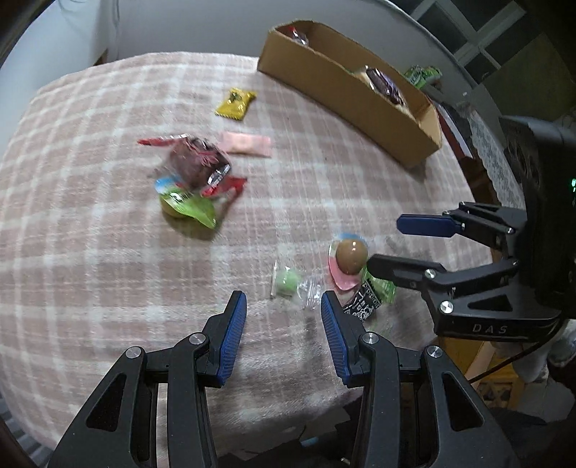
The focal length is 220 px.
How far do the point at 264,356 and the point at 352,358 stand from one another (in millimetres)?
84

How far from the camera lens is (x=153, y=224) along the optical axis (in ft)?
0.448

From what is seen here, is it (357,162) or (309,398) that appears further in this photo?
(357,162)

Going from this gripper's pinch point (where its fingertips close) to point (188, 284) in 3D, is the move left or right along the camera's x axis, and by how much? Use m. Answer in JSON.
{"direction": "left", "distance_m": 0.063}

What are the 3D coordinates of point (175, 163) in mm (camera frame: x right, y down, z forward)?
(-76, -53, 135)

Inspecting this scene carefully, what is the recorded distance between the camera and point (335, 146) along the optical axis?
0.222 m

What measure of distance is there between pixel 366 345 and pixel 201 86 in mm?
266

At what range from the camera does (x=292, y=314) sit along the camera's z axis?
0.153 meters

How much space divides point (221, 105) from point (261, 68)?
0.098 meters

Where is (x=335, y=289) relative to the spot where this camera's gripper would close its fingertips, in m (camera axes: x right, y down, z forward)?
(0.041, 0.005, 0.040)

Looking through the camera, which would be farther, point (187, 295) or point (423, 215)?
point (423, 215)

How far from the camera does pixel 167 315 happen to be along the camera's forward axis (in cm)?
12.3

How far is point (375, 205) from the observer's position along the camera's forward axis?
21.7 centimetres

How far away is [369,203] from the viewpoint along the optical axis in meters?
0.214

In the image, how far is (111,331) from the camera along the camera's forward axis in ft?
0.343

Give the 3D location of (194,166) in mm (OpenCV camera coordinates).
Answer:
(-59, -48, 131)

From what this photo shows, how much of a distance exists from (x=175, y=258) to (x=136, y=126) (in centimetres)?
13.3

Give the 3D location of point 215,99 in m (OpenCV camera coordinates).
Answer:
(-0.070, -0.144, 0.187)

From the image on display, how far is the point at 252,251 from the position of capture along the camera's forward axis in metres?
0.157

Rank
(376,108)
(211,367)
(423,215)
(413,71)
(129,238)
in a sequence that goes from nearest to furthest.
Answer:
1. (211,367)
2. (129,238)
3. (423,215)
4. (376,108)
5. (413,71)

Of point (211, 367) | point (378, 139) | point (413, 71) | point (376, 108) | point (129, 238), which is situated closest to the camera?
point (211, 367)

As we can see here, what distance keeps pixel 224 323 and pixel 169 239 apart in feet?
0.262

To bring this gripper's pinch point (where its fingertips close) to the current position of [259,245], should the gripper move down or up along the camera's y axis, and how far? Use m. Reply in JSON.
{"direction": "up", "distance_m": 0.030}

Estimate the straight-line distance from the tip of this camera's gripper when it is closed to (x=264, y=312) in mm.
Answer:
26

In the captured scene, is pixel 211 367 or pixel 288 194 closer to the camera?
pixel 211 367

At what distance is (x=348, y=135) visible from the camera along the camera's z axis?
0.781 feet

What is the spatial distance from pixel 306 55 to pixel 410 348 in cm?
33.1
